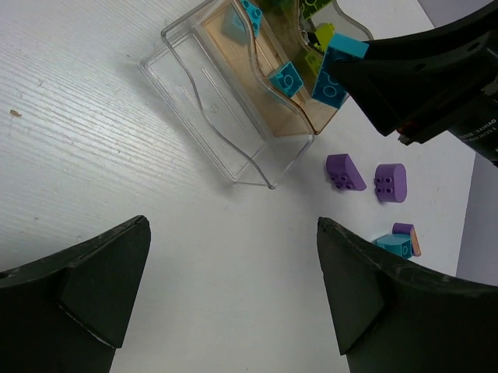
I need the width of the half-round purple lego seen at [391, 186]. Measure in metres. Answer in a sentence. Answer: It's about 0.048 m across.
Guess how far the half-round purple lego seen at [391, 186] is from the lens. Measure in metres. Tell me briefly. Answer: Estimated at 0.473 m.
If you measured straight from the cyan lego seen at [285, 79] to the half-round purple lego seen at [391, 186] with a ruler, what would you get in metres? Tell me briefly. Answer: Best guess: 0.250 m.
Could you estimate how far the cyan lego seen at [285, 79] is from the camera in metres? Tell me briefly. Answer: About 0.354 m.
